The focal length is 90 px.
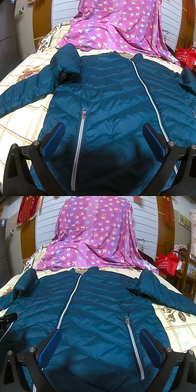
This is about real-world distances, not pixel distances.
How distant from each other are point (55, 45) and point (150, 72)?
0.823 m

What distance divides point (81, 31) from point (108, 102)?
0.683 m

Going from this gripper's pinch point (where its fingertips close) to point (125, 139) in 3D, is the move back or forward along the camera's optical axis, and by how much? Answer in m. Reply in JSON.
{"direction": "forward", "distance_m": 0.022}

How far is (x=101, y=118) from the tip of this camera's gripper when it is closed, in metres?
0.057

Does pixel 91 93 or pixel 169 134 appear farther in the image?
pixel 91 93

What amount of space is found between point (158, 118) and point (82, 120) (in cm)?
17.5

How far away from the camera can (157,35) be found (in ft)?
2.277

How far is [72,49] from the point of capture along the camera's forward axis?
28.6 cm

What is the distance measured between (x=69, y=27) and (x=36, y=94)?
0.854 metres

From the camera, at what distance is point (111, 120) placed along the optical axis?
18.2 cm

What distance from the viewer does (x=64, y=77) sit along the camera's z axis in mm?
269

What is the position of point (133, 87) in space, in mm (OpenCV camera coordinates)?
(109, -31, 267)

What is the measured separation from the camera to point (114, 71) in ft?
1.120

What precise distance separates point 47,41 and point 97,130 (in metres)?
0.978

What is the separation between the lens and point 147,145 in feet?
0.445

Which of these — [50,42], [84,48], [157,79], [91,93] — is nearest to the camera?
[91,93]

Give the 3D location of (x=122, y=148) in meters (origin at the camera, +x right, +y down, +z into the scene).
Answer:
(0.041, 0.087, 0.140)

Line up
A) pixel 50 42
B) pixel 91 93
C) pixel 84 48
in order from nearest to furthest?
pixel 91 93, pixel 84 48, pixel 50 42

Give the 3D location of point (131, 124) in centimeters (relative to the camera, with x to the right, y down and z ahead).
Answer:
(6.8, 5.4, 17.3)

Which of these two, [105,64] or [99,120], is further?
[105,64]

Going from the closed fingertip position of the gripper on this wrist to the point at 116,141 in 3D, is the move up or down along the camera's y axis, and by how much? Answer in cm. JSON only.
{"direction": "down", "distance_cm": 4.2}

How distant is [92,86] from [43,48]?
32.57 inches

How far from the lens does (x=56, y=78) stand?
0.230m

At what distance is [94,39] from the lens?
25.21 inches

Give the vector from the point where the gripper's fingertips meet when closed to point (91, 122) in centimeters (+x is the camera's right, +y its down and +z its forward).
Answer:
(-2.2, 1.3, 5.1)

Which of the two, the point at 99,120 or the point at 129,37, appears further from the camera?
the point at 129,37

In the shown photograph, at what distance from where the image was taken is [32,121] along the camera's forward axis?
0.195 meters
